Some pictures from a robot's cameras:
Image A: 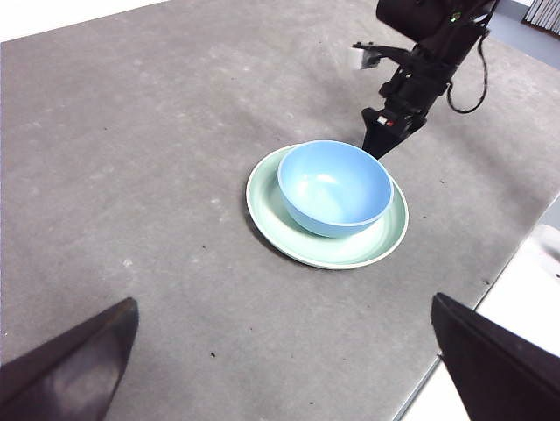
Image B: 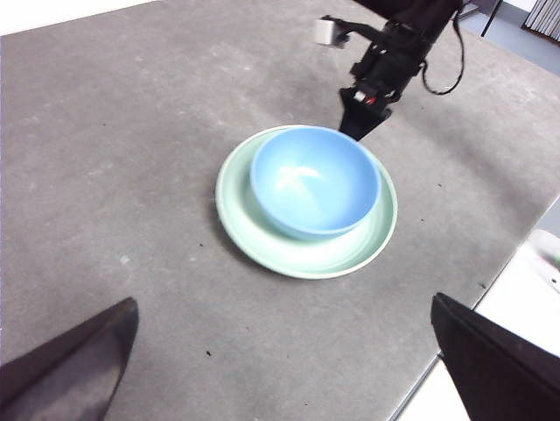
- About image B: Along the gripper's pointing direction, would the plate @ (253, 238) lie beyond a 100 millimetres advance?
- Yep
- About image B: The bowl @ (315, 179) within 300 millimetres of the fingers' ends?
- Nope
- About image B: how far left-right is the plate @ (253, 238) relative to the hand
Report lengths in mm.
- Left: 37 millimetres
